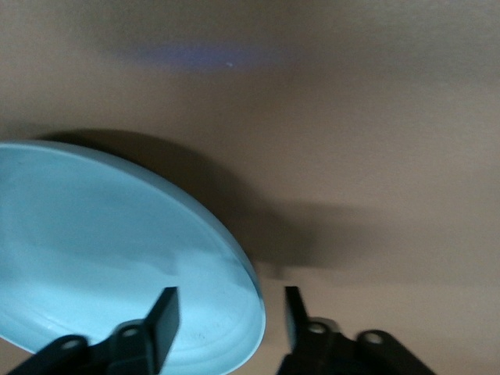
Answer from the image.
[INFO] the blue plate located at column 109, row 258 lateral offset from the jaws: 7.9cm left
[INFO] Wrist-cam up/down from the gripper axis toward the blue plate located at column 109, row 258: up
[INFO] fingers to the blue plate located at column 109, row 258 forward along the gripper's axis: 3.0cm
